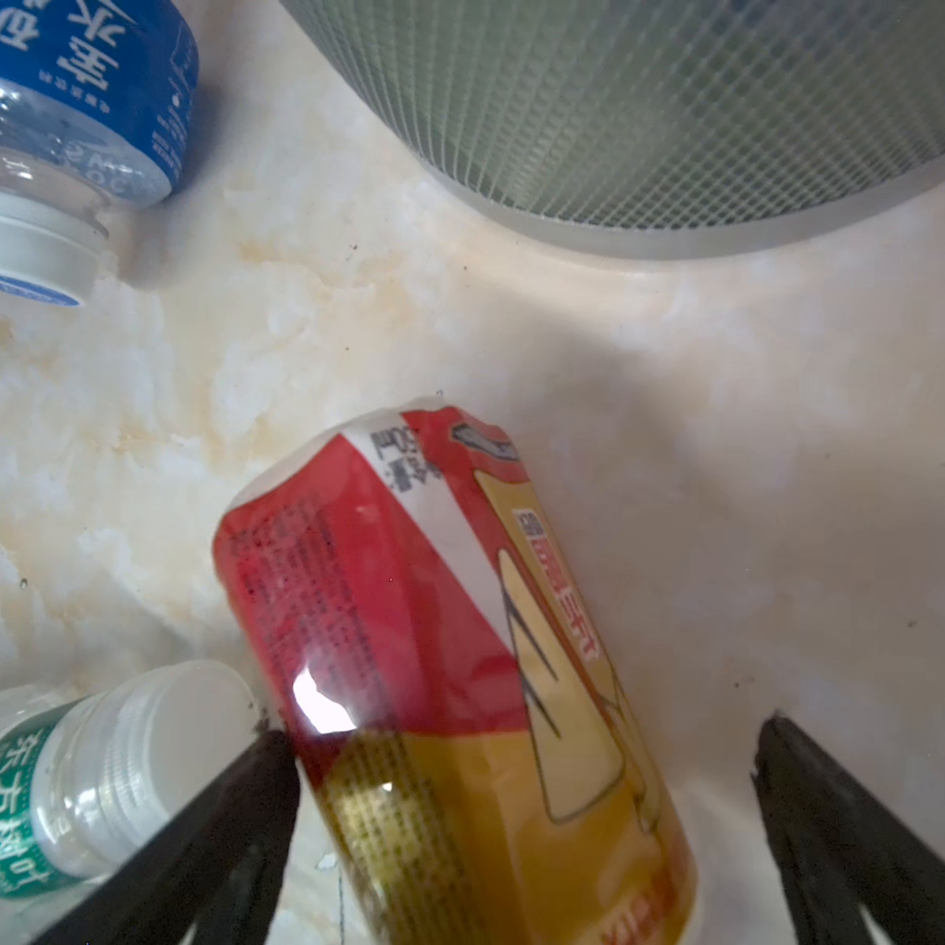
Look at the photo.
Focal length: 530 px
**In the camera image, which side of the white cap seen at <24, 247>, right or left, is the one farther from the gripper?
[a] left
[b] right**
a

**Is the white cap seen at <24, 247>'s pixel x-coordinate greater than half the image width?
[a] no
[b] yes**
a

